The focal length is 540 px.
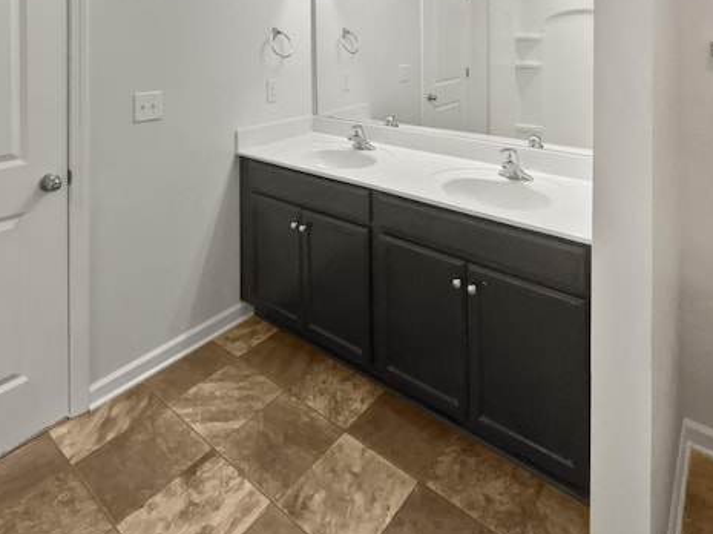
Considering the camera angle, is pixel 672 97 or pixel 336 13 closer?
pixel 672 97

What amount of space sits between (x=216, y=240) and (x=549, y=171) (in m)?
1.52

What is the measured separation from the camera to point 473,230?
1682mm

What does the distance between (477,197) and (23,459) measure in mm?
1848

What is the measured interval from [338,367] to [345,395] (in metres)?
0.20

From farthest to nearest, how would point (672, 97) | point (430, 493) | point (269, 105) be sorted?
point (269, 105) → point (430, 493) → point (672, 97)

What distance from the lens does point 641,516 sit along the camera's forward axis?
3.41ft

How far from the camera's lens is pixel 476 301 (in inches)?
67.5

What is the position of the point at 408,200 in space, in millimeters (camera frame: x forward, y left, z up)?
(1871, -186, 236)

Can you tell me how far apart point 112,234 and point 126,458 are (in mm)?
825

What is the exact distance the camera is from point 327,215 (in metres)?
2.18

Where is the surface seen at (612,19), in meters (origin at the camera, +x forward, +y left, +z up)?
(0.88, -0.44, 0.43)

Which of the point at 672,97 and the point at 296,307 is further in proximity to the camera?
the point at 296,307

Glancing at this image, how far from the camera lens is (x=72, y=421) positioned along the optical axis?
210 cm

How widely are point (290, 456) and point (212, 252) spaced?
1073mm

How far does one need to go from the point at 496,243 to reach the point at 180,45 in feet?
5.00

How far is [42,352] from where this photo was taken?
1985 mm

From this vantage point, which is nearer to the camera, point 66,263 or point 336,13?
point 66,263

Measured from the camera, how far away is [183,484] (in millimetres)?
1795

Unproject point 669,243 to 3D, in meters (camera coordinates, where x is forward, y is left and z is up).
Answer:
(1.36, -0.82, 0.06)

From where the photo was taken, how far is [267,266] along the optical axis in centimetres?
254

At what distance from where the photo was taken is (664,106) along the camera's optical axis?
3.91 feet

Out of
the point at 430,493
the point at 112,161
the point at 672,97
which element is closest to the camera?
the point at 672,97
